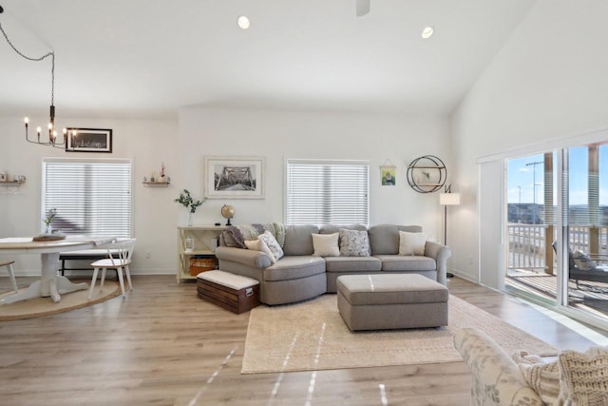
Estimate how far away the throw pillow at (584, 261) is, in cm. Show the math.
Edges: (573, 251), (594, 268)
Real span ≈ 30.9 cm
Apparent span = √((594 − 573)² + (268 − 251)²) = 27 px
Focal length ≈ 300 px
Distance = focal length × real span ÷ apparent span = 300 × 30.9 ÷ 27 = 343.3 cm
